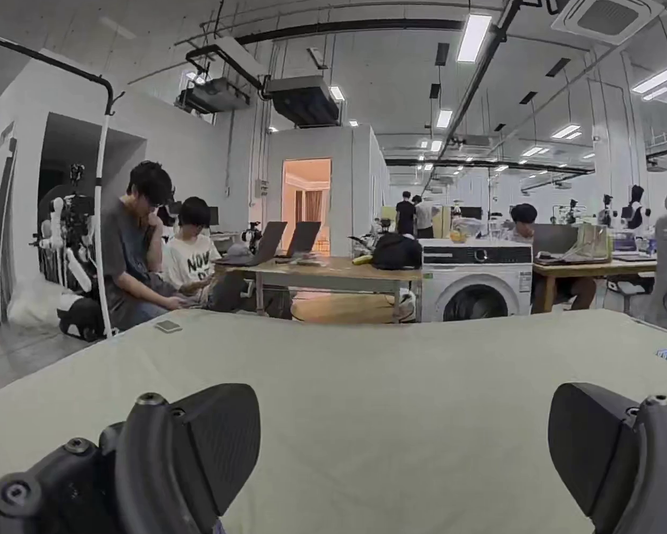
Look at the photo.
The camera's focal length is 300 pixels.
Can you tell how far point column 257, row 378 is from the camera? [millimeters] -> 730 mm.
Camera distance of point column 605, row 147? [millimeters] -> 4213 mm.
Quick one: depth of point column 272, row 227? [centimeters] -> 143.0 cm.
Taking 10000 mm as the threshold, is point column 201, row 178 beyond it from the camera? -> No.
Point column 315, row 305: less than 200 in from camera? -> Yes.
